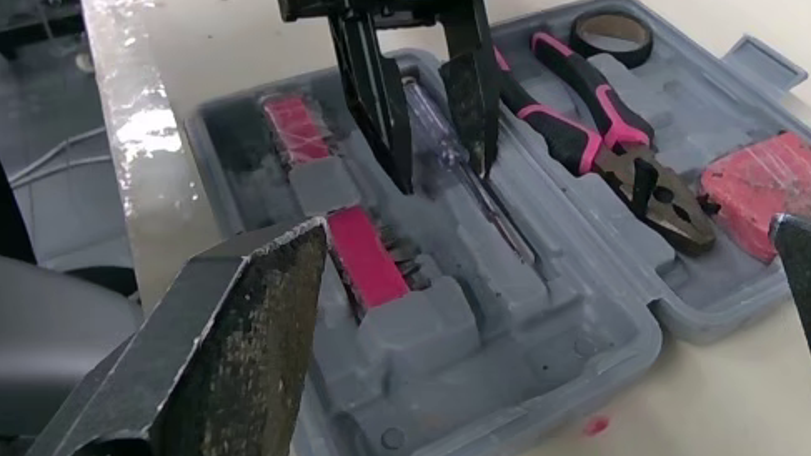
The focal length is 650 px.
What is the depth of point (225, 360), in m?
0.066
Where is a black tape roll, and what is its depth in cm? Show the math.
Location: (615, 32)
Opposite edges: (574, 26), (651, 46)
Size in pixels = √((651 - 574)² + (46 - 26)²) = 80 px
Physical size ≈ 4.2 cm
Depth = focal length × physical size / size in pixels = 650 × 4.2 / 80 = 34.1 cm
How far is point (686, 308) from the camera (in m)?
0.223
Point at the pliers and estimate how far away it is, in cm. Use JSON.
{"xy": [618, 155], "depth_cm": 27.4}
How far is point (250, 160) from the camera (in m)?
0.282
